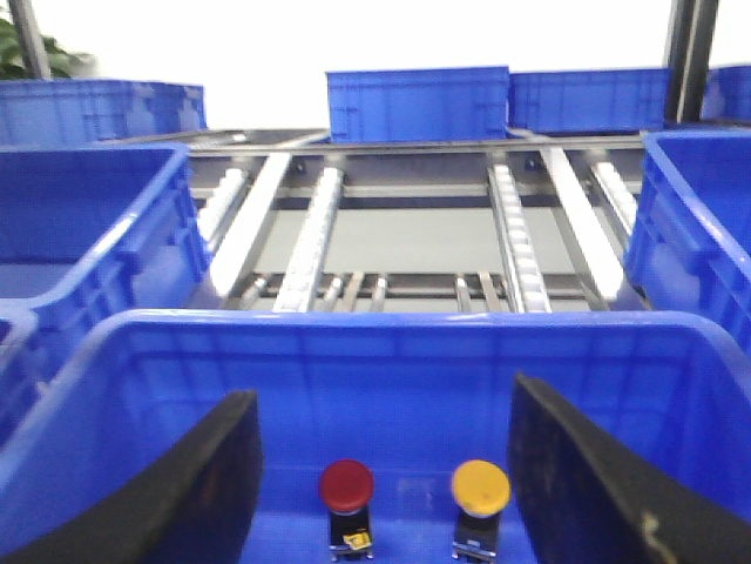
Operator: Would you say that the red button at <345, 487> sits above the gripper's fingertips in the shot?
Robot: no
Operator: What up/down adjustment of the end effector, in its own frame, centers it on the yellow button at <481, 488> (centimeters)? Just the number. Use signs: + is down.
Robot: +20.2
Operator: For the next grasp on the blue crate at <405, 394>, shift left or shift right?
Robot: right
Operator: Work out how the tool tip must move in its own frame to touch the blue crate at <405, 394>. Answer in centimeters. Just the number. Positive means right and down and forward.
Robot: [+2.0, +17.1, +27.8]
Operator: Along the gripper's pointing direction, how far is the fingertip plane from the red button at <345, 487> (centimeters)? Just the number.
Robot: 22.0
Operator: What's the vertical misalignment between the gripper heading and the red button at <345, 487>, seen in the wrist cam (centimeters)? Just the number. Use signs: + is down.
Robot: +20.7
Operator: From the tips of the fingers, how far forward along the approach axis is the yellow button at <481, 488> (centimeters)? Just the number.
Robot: 21.4
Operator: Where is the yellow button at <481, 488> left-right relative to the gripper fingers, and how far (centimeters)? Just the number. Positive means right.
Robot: +6.9
